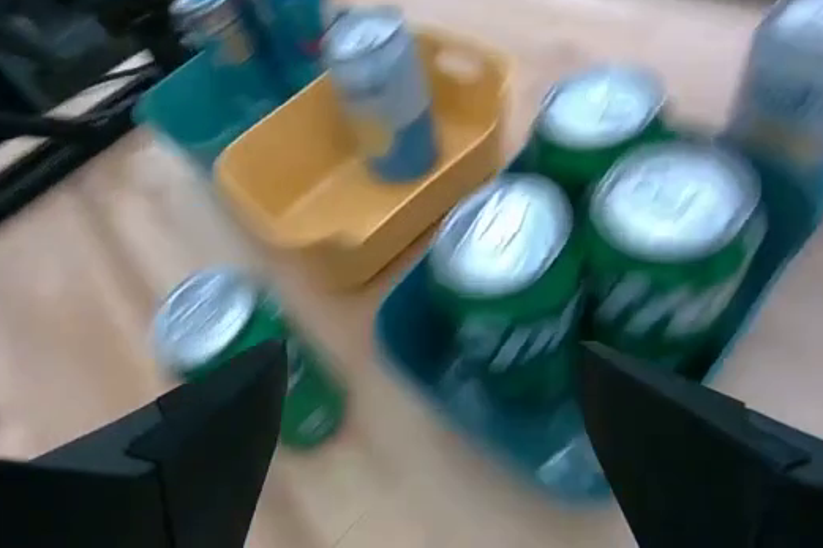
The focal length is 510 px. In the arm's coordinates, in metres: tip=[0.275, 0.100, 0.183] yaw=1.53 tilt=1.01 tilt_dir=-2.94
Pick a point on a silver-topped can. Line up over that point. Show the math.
Silver-topped can: pixel (675, 229)
Going straight down, the gripper lands at: (542, 506)
Error right in the picture ≈ 0.075 m
Error up in the picture ≈ 0.074 m
Picture right, in the arm's axes = (cos(yaw), sin(yaw)) = (cos(1.53), sin(1.53)) = (0.041, 0.999)
Picture up, in the arm's axes = (-sin(yaw), cos(yaw)) = (-0.999, 0.041)
Move = error right × picture right + error up × picture up = 0.075 × (0.041, 0.999) + 0.074 × (-0.999, 0.041) = (-0.071, 0.078) m
New position = tip + move = (0.275, 0.100) + (-0.071, 0.078) = (0.204, 0.178) m
Distance to move = √((-0.071)² + 0.078²) = 0.105 m
Already lined up (within 0.02 m)? 0.105 ≥ 0.02, so no
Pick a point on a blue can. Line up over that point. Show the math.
Blue can: pixel (204, 10)
Going straight down, the gripper lands at: (542, 506)
Error right in the picture ≈ -0.200 m
Error up in the picture ≈ 0.373 m
Picture right, in the arm's axes = (cos(yaw), sin(yaw)) = (cos(1.53), sin(1.53)) = (0.041, 0.999)
Picture up, in the arm's axes = (-sin(yaw), cos(yaw)) = (-0.999, 0.041)
Move = error right × picture right + error up × picture up = -0.200 × (0.041, 0.999) + 0.373 × (-0.999, 0.041) = (-0.381, -0.185) m
New position = tip + move = (0.275, 0.100) + (-0.381, -0.185) = (-0.106, -0.085) m
Distance to move = √((-0.381)² + (-0.185)²) = 0.424 m
Already lined up (within 0.02 m)? 0.424 ≥ 0.02, so no
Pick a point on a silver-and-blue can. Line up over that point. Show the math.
Silver-and-blue can: pixel (370, 49)
Going straight down, the gripper lands at: (542, 506)
Error right in the picture ≈ -0.053 m
Error up in the picture ≈ 0.256 m
Picture right, in the arm's axes = (cos(yaw), sin(yaw)) = (cos(1.53), sin(1.53)) = (0.041, 0.999)
Picture up, in the arm's axes = (-sin(yaw), cos(yaw)) = (-0.999, 0.041)
Move = error right × picture right + error up × picture up = -0.053 × (0.041, 0.999) + 0.256 × (-0.999, 0.041) = (-0.258, -0.042) m
New position = tip + move = (0.275, 0.100) + (-0.258, -0.042) = (0.017, 0.058) m
Distance to move = √((-0.258)² + (-0.042)²) = 0.261 m
Already lined up (within 0.02 m)? 0.261 ≥ 0.02, so no
